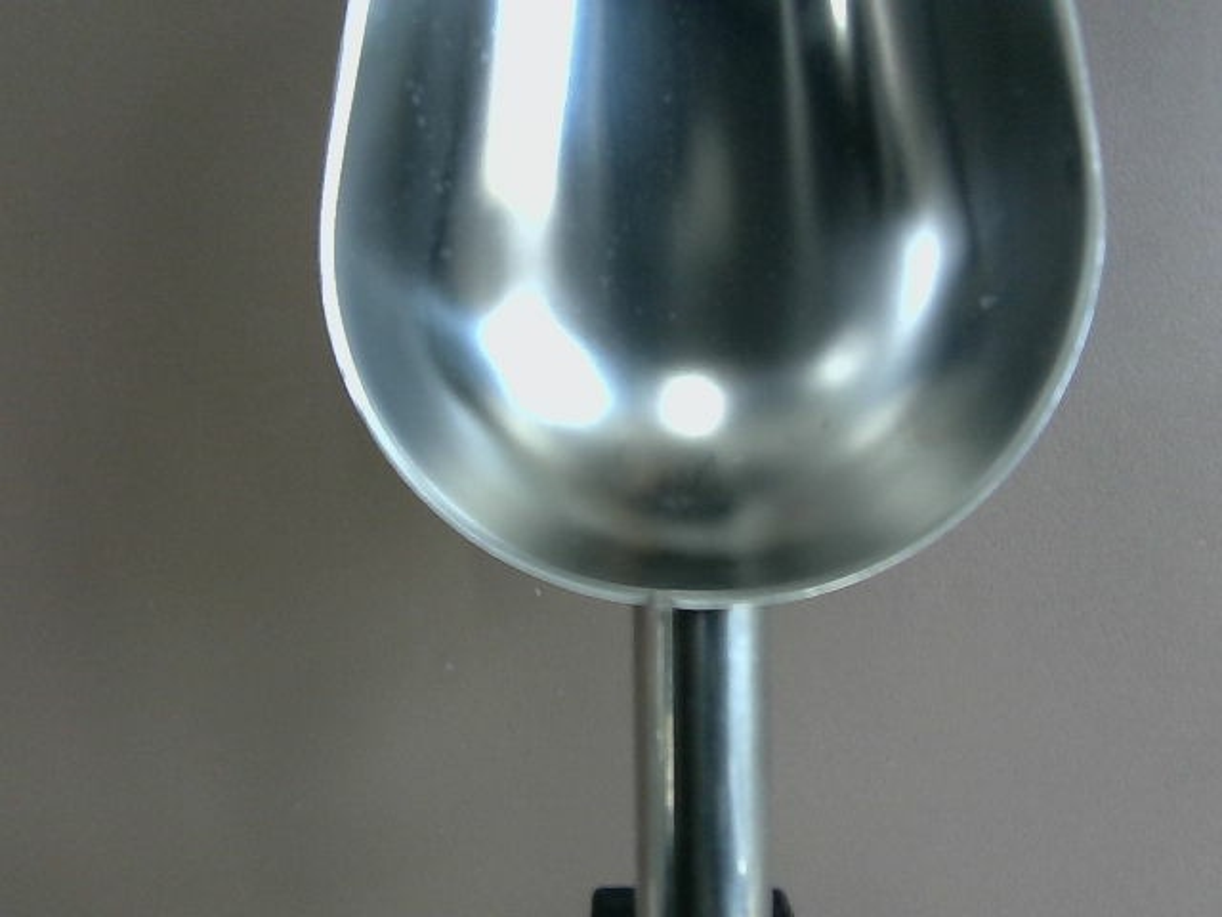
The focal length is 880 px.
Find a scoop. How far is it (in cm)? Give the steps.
Position in the image: (711, 291)
Edges: (390, 458), (1018, 458)
Apparent size = 1018 - 390 = 628 px
Physical size ≈ 9.0 cm
Distance = focal length × physical size / apparent size = 880 × 9.0 / 628 = 12.6 cm
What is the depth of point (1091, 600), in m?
0.195
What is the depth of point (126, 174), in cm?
19.3
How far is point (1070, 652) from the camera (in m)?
0.197
